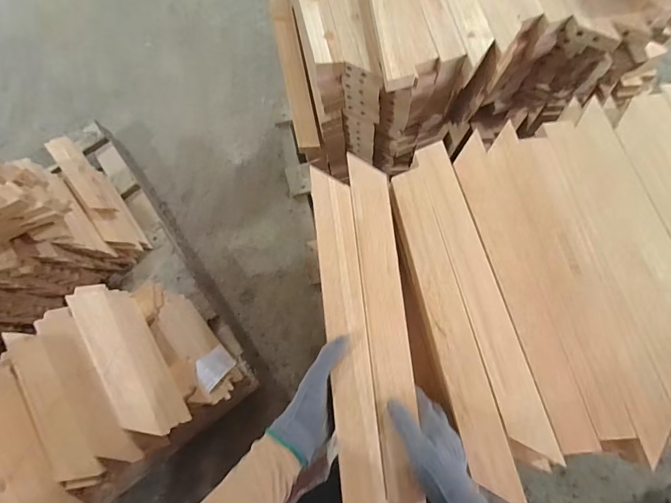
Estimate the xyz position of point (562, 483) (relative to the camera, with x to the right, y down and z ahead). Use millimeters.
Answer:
(649, 656, 1101)

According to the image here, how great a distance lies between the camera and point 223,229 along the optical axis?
4.413 feet

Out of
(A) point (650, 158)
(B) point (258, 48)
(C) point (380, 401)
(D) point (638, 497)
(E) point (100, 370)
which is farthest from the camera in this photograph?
(B) point (258, 48)

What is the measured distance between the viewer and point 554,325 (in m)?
0.491

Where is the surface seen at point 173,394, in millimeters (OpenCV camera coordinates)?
(-307, 268, 761)

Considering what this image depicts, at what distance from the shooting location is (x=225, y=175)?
4.545 feet

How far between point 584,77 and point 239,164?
3.591ft

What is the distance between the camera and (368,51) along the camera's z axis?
23.90 inches

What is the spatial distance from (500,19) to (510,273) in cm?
44.8

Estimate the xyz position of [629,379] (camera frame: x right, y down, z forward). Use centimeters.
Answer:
(37.1, 16.0, 47.2)

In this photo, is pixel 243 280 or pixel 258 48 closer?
pixel 243 280

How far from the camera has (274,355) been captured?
4.078ft

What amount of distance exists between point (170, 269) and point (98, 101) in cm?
83.8

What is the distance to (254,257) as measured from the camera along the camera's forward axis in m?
1.305

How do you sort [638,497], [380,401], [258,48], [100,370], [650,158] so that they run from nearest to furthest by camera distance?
[380,401], [650,158], [100,370], [638,497], [258,48]

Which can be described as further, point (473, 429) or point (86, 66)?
point (86, 66)

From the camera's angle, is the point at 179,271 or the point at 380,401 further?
the point at 179,271

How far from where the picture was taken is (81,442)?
684mm

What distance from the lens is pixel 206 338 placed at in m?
1.043

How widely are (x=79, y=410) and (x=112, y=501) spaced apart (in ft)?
2.248

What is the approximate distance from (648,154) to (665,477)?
1.082 meters

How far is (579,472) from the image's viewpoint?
1.097 meters

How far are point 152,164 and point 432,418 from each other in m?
1.363
